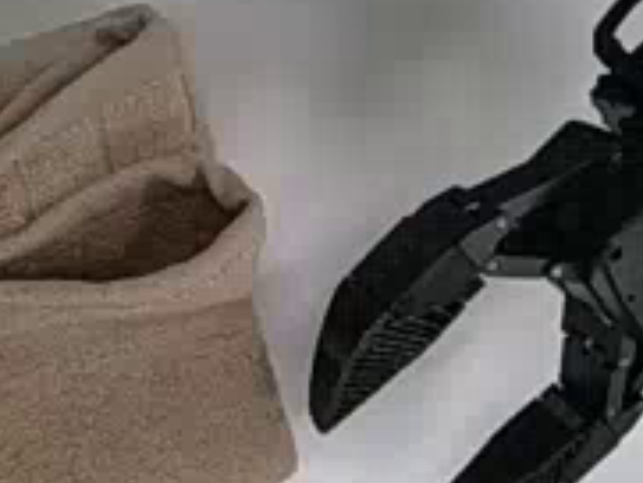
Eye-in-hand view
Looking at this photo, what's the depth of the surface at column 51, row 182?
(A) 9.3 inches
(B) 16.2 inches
(A) 9.3 inches
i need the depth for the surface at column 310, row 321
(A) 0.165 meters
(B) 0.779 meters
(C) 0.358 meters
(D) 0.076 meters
(C) 0.358 meters
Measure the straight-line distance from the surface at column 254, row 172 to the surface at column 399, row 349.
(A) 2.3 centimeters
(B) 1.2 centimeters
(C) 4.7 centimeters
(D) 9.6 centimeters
(D) 9.6 centimeters
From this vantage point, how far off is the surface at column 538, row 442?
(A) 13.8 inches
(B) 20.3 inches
(A) 13.8 inches
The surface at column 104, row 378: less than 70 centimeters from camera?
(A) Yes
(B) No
(A) Yes
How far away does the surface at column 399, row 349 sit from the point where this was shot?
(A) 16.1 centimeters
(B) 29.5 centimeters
(B) 29.5 centimeters
